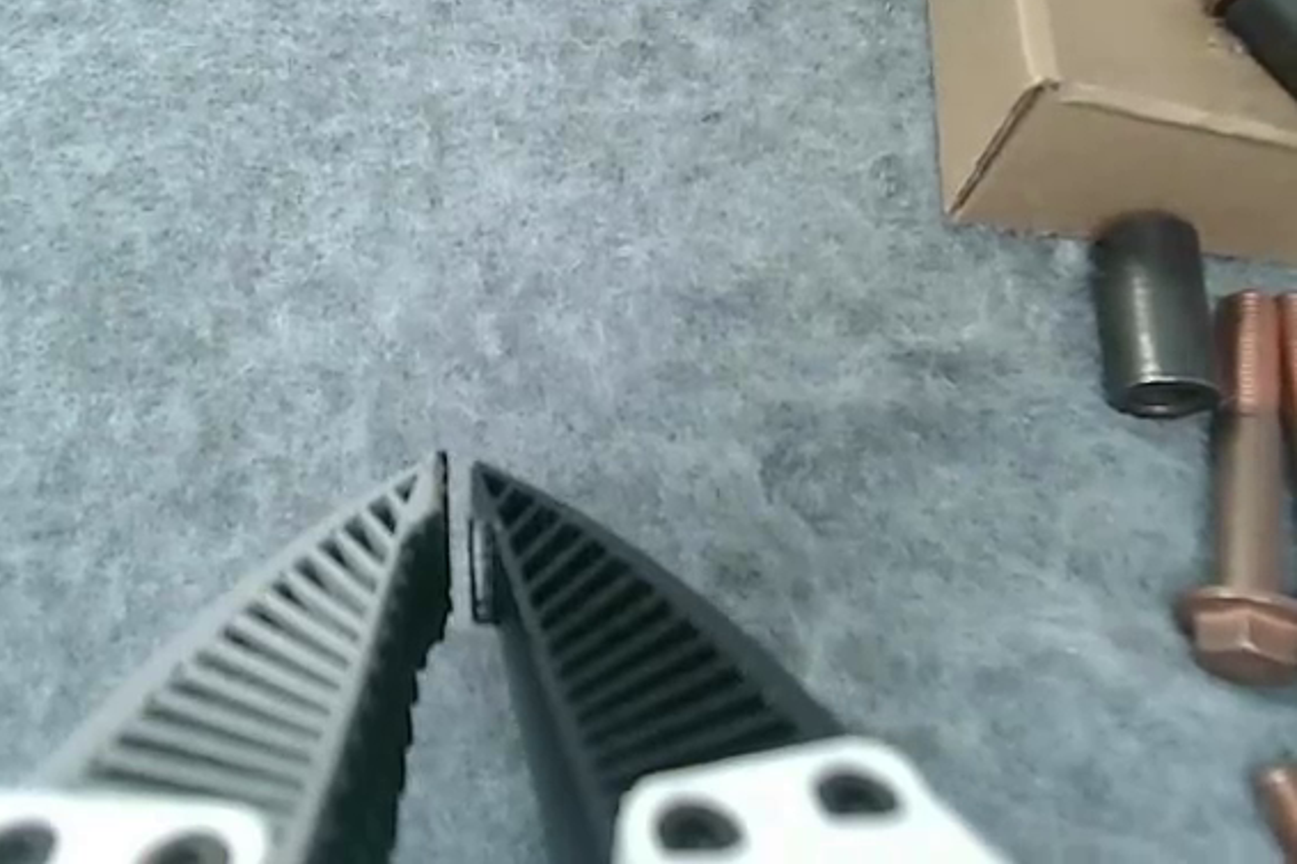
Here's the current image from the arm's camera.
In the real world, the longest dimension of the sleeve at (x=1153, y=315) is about 0.04 m.
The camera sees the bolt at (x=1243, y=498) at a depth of 0.16 m.
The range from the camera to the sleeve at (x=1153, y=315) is 0.18 m.
